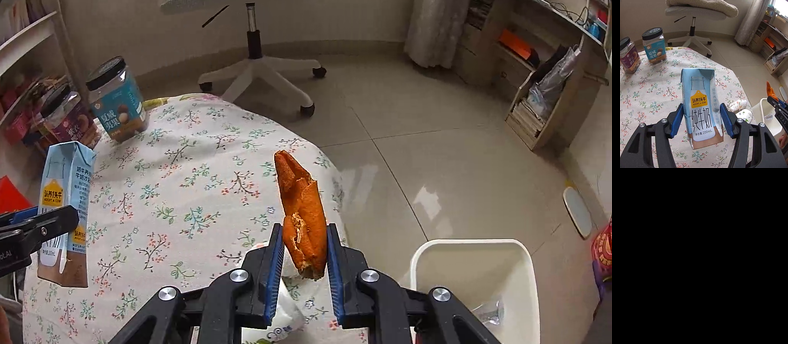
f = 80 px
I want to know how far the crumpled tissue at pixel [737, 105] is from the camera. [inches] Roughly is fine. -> 10 in
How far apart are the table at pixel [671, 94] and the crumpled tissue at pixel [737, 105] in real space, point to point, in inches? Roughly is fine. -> 9 in
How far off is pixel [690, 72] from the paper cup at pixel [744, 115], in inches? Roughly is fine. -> 9 in
